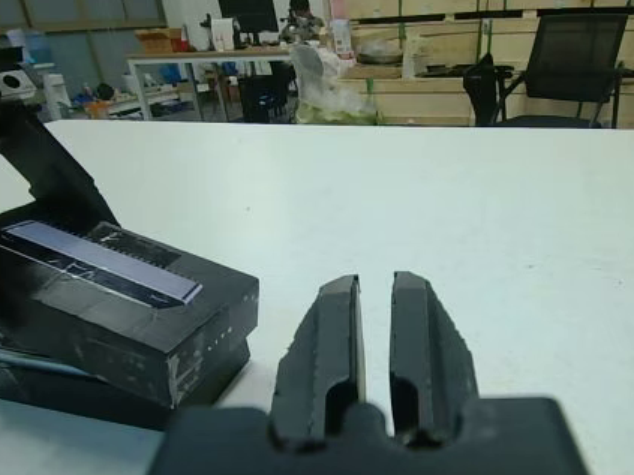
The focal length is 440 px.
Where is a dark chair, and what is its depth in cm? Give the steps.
Position in the image: (562, 62)
Edge pixels: (474, 67), (624, 72)
Size in the image = √((624 − 474)² + (72 − 67)²) = 150 px
Physical size ≈ 65.1 cm
Depth = focal length × physical size / size in the image = 440 × 65.1 / 150 = 191.0 cm
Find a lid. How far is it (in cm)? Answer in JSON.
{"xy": [120, 292], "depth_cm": 16.0}
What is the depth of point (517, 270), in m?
0.27
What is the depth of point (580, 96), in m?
2.00
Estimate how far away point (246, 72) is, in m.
3.52
